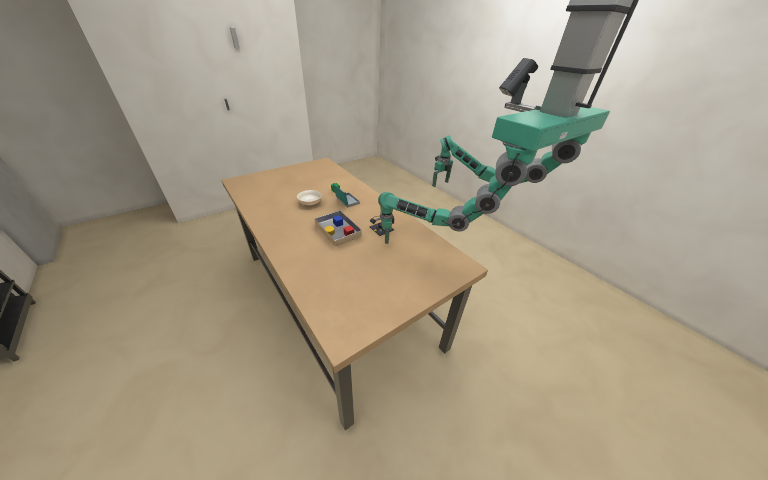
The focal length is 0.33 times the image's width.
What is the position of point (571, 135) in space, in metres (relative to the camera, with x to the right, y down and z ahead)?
(0.755, -0.421, 1.111)

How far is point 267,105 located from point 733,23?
345.5 centimetres

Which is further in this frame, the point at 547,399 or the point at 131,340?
the point at 131,340

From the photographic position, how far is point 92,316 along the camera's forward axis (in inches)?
79.10

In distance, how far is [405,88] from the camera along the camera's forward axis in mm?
3713

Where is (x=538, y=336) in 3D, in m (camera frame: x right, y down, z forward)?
(1.138, 0.711, 2.033)

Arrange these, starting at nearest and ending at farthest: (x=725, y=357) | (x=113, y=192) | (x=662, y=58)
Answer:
(x=662, y=58)
(x=725, y=357)
(x=113, y=192)

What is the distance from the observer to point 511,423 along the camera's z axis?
61.86 inches

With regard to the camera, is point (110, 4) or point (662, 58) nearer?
point (662, 58)

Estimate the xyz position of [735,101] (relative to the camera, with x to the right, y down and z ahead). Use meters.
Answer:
(2.072, -0.817, 1.627)

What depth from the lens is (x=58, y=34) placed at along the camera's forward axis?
2.227m

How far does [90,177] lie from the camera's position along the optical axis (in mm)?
2770

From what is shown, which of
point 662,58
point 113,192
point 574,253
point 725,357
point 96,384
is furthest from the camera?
point 113,192

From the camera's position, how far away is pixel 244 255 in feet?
8.523

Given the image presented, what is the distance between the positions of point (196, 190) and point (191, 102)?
2.813 ft

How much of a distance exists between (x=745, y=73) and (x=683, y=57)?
310 mm

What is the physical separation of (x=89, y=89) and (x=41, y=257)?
5.026 ft

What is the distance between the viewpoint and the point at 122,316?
2020 millimetres

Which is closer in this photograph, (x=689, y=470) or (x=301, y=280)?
(x=301, y=280)

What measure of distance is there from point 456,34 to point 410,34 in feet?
2.398

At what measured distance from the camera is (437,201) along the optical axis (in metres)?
3.571

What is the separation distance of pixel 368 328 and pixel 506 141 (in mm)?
911

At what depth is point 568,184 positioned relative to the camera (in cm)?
249.9
